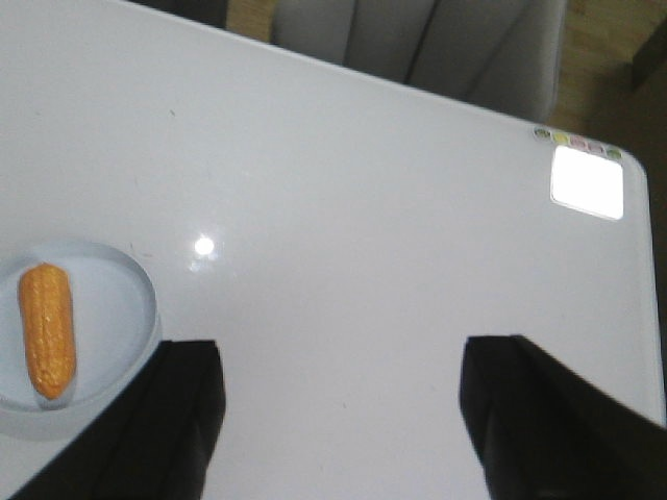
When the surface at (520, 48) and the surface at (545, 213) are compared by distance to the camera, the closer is the surface at (545, 213).
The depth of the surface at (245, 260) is 597 mm.
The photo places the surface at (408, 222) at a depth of 661 mm.
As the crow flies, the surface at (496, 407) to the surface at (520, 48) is 851 mm.
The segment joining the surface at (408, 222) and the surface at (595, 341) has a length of 262 mm.
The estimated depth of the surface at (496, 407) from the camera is 90 mm.
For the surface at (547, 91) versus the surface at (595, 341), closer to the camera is the surface at (595, 341).
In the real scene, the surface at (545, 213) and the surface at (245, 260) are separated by 411 mm, point to point.
